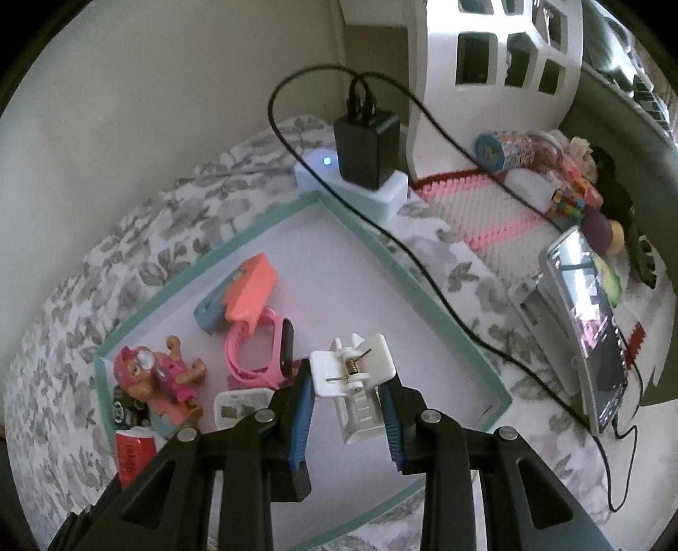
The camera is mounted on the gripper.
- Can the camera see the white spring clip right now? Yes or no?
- Yes
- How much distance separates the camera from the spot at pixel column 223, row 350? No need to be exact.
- 19 cm
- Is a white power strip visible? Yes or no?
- Yes
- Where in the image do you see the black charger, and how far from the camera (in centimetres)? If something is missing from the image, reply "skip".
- column 366, row 143, 17 cm
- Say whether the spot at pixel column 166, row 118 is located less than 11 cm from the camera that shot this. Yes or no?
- No
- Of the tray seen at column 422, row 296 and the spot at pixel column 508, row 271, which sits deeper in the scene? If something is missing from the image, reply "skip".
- The spot at pixel column 508, row 271
